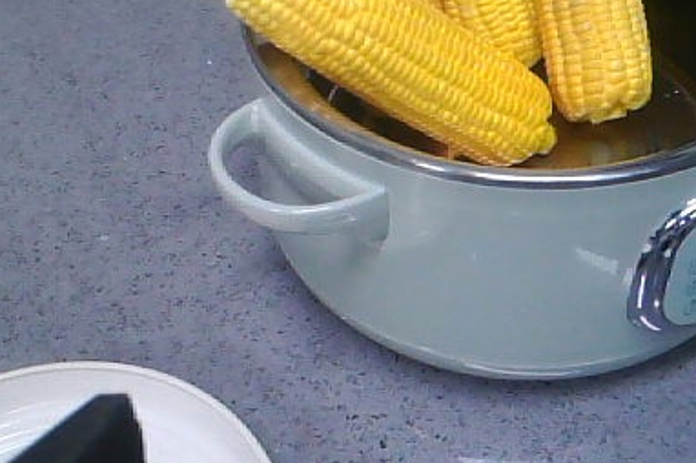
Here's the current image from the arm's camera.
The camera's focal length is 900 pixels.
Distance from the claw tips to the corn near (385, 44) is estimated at 9.6in.
